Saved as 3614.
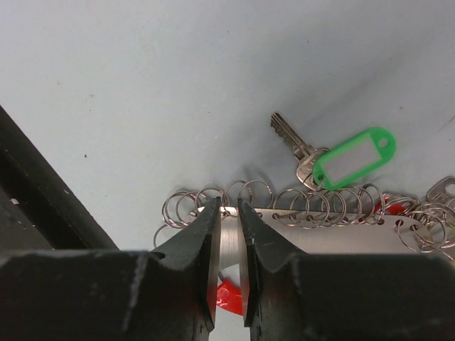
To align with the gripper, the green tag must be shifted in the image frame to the left.
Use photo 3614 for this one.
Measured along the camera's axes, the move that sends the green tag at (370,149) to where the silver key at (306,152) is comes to 3.6 centimetres to the left, 0.2 centimetres down and 0.6 centimetres forward.
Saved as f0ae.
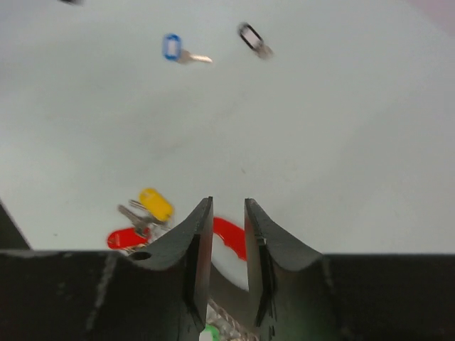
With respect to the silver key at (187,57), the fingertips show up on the right side of the frame.
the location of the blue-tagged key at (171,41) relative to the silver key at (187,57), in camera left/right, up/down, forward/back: 2.4 centimetres to the left, 2.7 centimetres up and 0.4 centimetres forward
